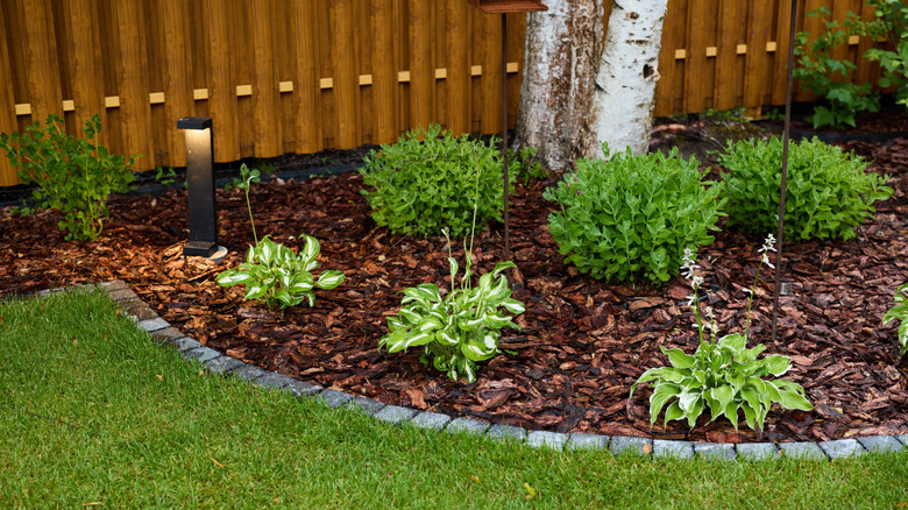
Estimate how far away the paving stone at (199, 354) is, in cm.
411.7
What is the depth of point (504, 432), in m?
3.500
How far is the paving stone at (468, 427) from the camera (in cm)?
354.9
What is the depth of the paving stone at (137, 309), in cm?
458.8
